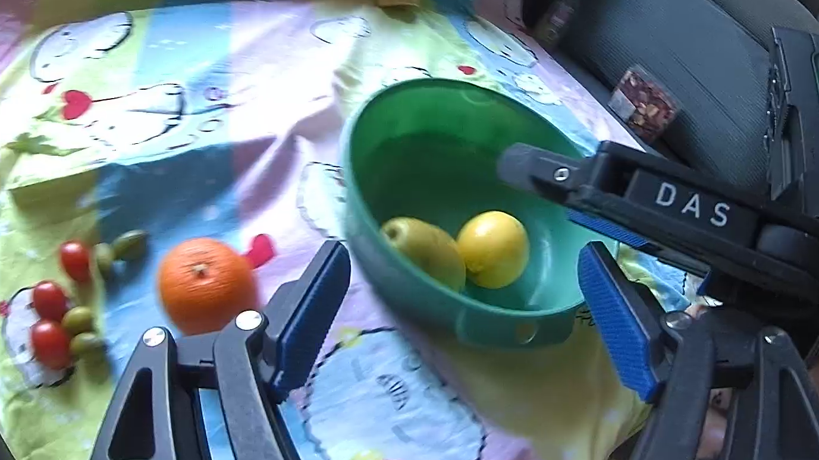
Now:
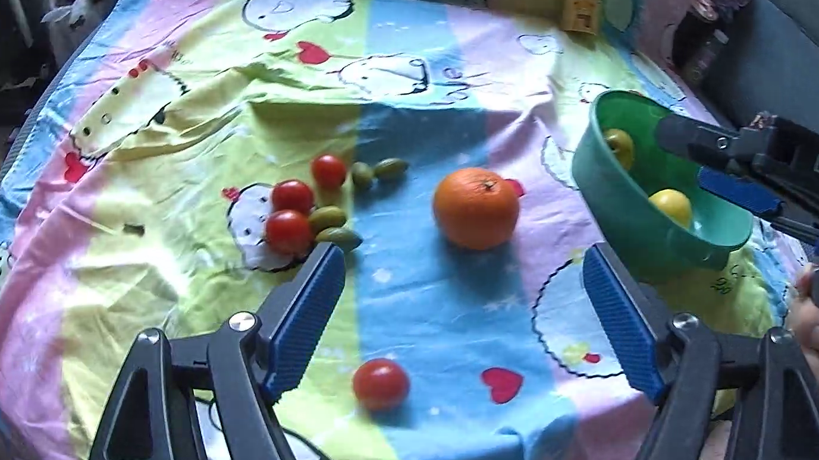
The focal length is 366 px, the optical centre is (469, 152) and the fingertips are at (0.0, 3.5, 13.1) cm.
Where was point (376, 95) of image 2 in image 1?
[118, 150]
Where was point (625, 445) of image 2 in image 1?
out of view
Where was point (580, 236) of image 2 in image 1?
[348, 308]
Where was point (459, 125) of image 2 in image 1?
[201, 171]
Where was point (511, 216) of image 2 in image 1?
[242, 300]
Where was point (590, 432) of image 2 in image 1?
out of view
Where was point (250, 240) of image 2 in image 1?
[27, 356]
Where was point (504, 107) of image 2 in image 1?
[256, 133]
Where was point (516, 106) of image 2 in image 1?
[273, 127]
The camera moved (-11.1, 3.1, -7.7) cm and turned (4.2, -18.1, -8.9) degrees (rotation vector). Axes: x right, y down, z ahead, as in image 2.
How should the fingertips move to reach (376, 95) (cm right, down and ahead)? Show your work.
In image 1: (118, 150)
Lens distortion: too large to triangulate
Depth by eye ≈ 33.3 cm
Right of the camera ≈ -8.8 cm
Down from the camera ≈ -5.3 cm
From the fingertips = (right, down, depth) - fingertips = (-8.8, -5.3, 33.3) - (0.0, 3.5, 13.1) = (-8.8, -8.8, 20.2) cm
Would the fingertips close on that exact spot? no
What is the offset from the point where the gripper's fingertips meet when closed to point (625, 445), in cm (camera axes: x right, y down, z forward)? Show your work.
In image 1: out of view, so can't triangulate
Depth by eye ≈ 16.0 cm
Right of the camera ≈ 9.9 cm
Down from the camera ≈ 18.7 cm
From the fingertips = (right, down, depth) - fingertips = (9.9, 18.7, 16.0) - (0.0, 3.5, 13.1) = (9.9, 15.2, 2.9) cm
Would the fingertips close on that exact spot? no
